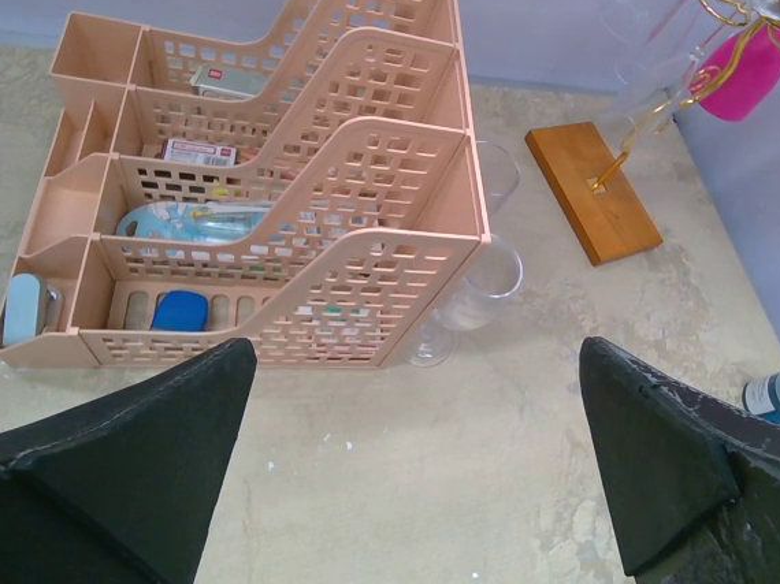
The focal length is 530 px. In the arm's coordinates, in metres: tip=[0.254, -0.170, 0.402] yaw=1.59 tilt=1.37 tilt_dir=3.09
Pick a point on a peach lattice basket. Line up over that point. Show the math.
Peach lattice basket: at (353, 136)
Where the gripper would land: (289, 500)
Gap right in the picture ≈ -0.008 m, after correcting for the viewing angle (in raw pixels, the point is right of the landing spot)
Gap up in the picture ≈ 0.188 m
Picture right, in the arm's axes = (cos(yaw), sin(yaw)) = (cos(1.59), sin(1.59)) = (-0.019, 1.000)
Picture up, in the arm's axes = (-sin(yaw), cos(yaw)) = (-1.000, -0.019)
Move = gap right × picture right + gap up × picture up = -0.008 × (-0.019, 1.000) + 0.188 × (-1.000, -0.019) = (-0.188, -0.012) m
Goal = tip + move = (0.254, -0.170) + (-0.188, -0.012) = (0.066, -0.182) m
Distance to move = √((-0.188)² + (-0.012)²) = 0.188 m
Lined up to begin with (within 0.02 m)? 0.188 ≥ 0.02, so no
